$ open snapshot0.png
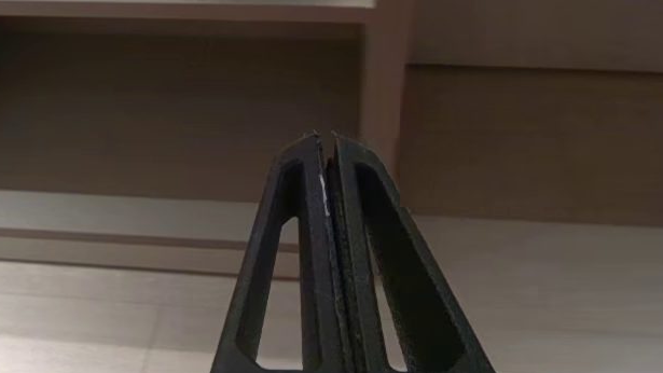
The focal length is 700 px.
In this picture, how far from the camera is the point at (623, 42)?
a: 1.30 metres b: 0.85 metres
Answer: a
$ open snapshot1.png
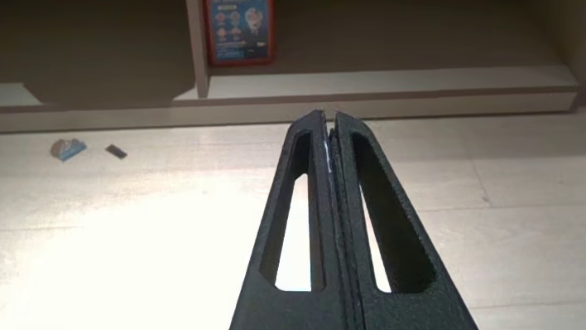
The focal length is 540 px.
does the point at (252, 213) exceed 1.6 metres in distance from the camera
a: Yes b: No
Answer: b
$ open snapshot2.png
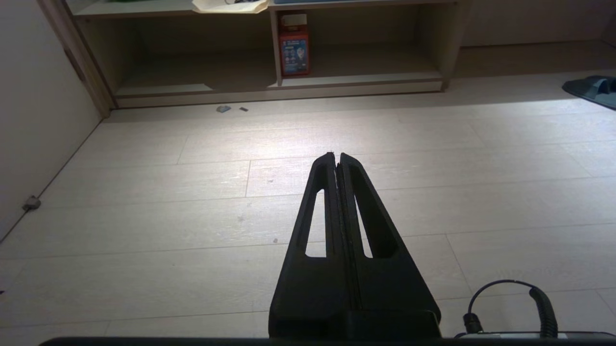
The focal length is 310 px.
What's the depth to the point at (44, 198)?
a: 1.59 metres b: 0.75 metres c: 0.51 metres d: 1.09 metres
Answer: d
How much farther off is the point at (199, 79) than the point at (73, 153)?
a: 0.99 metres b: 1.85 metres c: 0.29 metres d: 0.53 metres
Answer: c
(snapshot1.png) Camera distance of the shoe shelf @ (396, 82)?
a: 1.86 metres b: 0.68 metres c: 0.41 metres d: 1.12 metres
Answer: d
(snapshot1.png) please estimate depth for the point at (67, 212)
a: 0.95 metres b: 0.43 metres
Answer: a
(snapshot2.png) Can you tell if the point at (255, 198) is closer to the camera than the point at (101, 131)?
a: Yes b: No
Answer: a
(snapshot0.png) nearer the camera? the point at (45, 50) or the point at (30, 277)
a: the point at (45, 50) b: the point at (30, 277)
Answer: b
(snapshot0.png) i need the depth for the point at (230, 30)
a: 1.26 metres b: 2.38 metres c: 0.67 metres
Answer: a
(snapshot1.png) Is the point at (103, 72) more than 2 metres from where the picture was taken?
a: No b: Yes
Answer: a
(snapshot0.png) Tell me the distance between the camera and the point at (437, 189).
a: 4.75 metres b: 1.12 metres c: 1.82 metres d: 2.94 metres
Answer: b
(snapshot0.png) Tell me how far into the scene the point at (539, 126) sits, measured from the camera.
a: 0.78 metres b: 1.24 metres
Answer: b
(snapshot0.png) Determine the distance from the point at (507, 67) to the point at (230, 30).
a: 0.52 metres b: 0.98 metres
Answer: a
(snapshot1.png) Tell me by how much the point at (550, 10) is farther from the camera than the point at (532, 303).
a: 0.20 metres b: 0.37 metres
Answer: b
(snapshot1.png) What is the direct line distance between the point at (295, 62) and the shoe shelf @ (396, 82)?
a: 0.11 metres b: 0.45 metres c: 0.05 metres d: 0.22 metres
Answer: d
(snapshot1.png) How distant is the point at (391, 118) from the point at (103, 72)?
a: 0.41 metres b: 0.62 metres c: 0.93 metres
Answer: b
